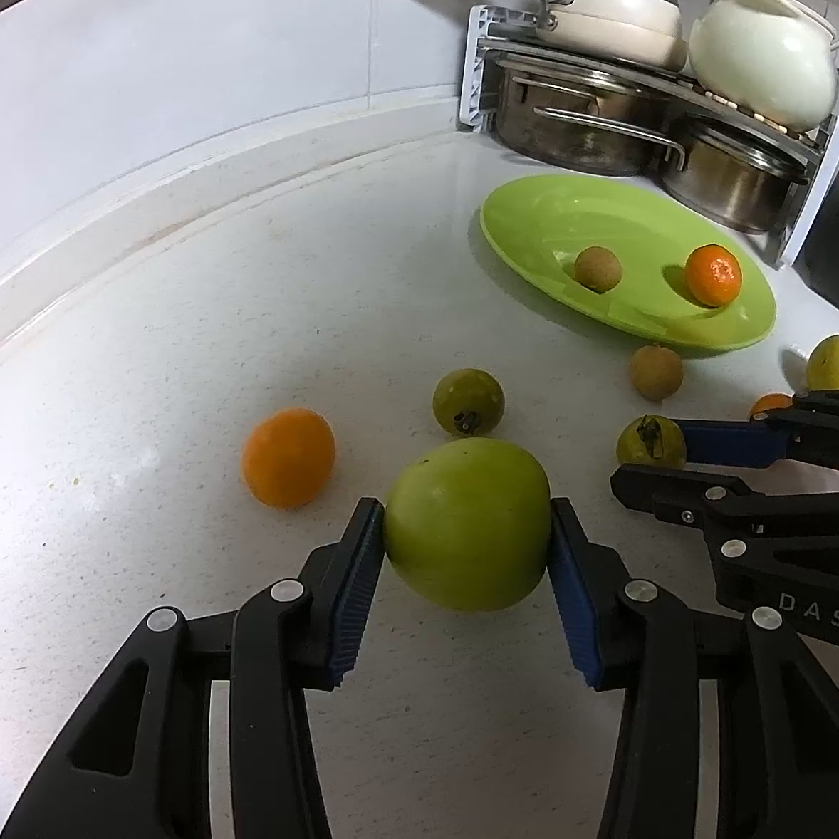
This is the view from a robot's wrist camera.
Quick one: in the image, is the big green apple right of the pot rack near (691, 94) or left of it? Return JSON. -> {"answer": "left"}
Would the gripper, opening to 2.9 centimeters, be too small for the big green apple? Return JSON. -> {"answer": true}
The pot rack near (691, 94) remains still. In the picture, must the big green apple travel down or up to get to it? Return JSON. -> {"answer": "up"}
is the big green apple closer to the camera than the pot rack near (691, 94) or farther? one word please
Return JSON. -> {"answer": "closer"}
